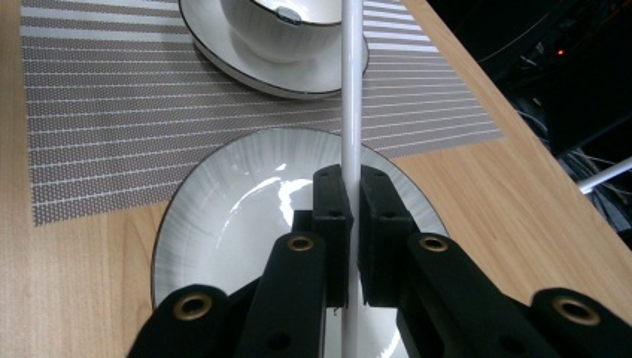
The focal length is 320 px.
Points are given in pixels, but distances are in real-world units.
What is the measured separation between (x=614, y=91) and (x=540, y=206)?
1383mm

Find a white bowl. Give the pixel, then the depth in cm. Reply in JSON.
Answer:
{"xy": [279, 23], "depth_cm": 23.5}

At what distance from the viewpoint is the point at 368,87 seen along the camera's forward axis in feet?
1.136

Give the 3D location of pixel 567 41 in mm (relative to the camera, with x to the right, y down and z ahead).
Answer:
(1222, -669, 1555)

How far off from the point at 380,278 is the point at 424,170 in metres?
0.250

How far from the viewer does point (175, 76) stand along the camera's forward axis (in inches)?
10.26

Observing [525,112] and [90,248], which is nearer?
[90,248]

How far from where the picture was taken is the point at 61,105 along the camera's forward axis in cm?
21.4

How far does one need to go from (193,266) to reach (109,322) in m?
0.048

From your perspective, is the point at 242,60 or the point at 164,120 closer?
the point at 164,120

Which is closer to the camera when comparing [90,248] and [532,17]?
[90,248]

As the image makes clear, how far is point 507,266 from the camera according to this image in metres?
0.281

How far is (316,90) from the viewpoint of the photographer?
0.296 m

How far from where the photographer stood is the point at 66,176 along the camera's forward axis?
7.56 inches

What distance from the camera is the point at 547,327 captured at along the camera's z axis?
5.2 centimetres

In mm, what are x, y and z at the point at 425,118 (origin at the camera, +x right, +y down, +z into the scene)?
(121, -66, 354)

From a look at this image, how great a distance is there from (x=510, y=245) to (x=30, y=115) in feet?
1.269

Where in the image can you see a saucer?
(246, 63)

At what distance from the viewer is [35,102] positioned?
0.209 meters
